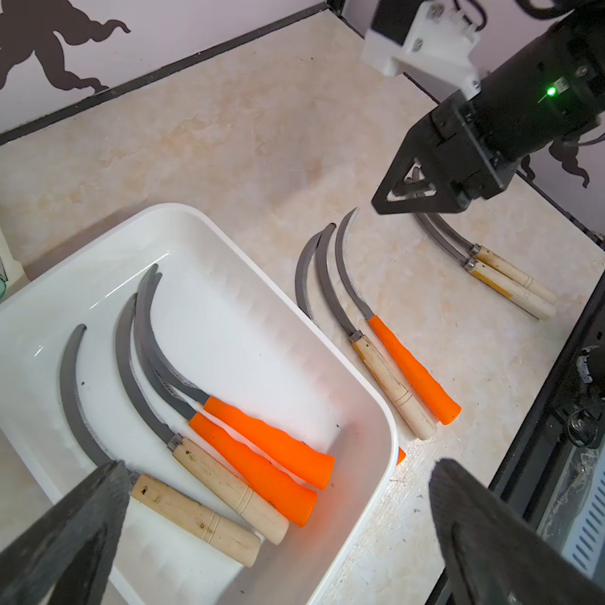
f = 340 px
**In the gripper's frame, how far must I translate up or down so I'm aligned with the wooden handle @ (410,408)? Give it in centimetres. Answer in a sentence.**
The gripper's vertical error to the wooden handle @ (410,408), expressed in its own frame, is 20.3cm down.

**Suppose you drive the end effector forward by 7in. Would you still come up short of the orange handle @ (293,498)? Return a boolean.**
False

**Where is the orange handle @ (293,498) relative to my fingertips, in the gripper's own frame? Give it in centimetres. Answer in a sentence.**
The hand-frame displacement from the fingertips to the orange handle @ (293,498) is 1.8cm right, 22.9cm down and 14.4cm forward.

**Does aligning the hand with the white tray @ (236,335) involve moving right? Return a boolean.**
False

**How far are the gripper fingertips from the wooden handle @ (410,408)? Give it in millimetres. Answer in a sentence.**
Measured at the fingertips, my distance to the wooden handle @ (410,408) is 343mm.

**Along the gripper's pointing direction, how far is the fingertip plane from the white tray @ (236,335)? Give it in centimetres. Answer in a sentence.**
Measured along the approach axis, the fingertips are short of the white tray @ (236,335) by 27.3cm.

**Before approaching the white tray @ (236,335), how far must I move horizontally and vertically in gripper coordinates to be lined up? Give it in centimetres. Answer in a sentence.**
To line the gripper up with the white tray @ (236,335) in its own frame, it should move 4.5cm left and 13.8cm down.

